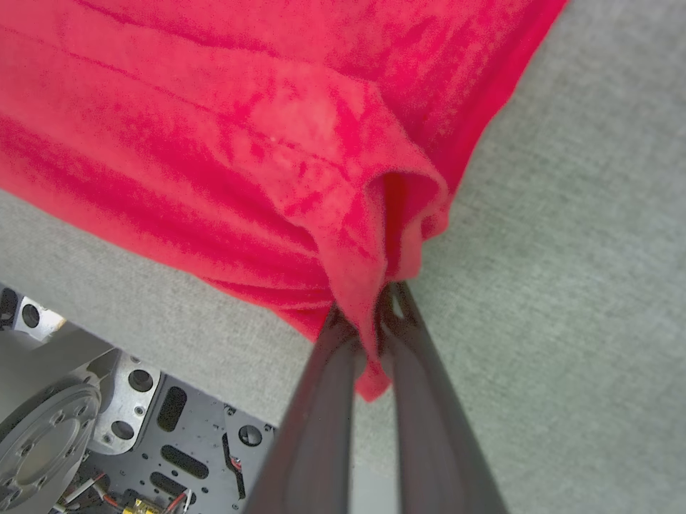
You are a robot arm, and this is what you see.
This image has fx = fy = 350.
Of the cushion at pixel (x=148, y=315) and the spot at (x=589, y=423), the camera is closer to the spot at (x=589, y=423).
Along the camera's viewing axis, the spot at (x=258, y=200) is ten centimetres out.
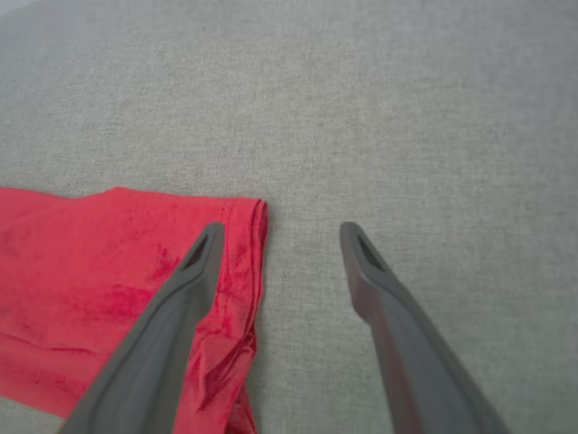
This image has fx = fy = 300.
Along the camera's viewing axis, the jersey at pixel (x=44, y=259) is eighteen centimetres out.
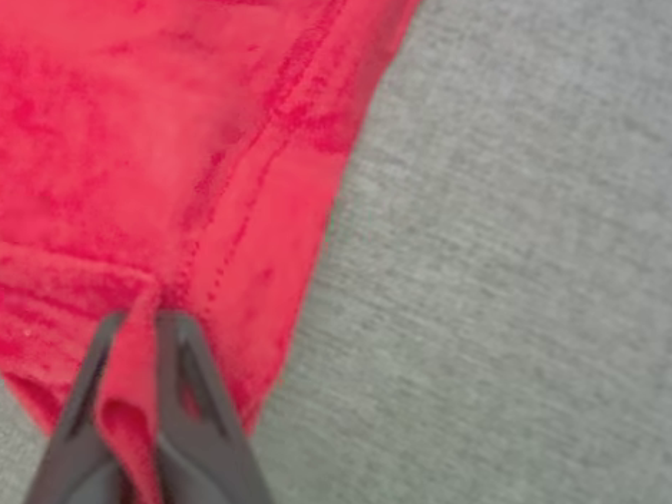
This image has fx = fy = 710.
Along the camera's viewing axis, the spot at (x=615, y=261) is fifteen centimetres out.
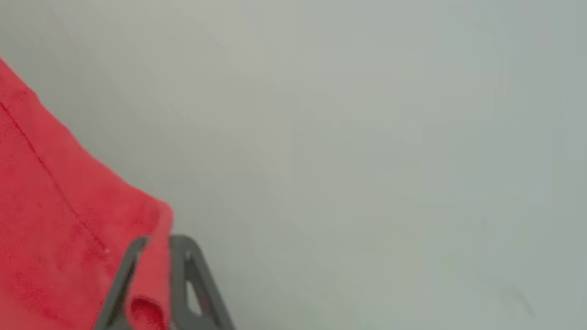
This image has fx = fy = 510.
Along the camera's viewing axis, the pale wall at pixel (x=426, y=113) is thirty-one centimetres out.
